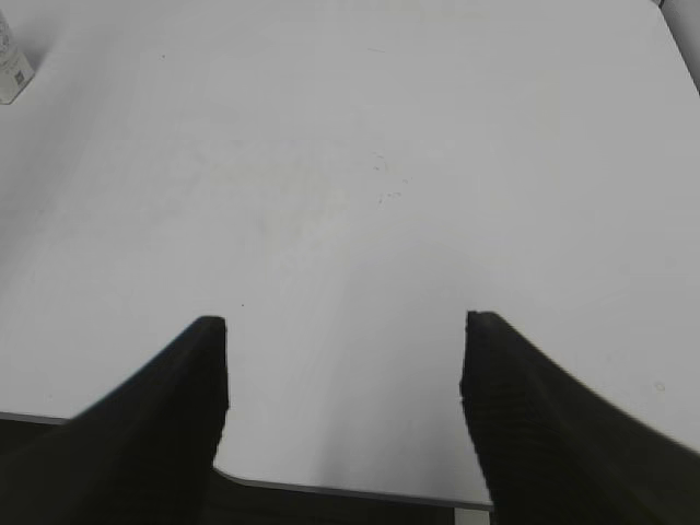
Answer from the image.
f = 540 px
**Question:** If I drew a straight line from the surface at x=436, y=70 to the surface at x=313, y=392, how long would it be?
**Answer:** 36.3cm

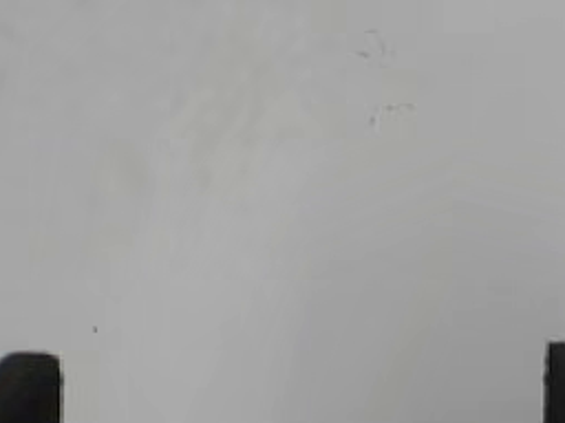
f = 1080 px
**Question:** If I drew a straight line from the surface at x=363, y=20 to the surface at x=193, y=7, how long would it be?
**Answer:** 7.7cm

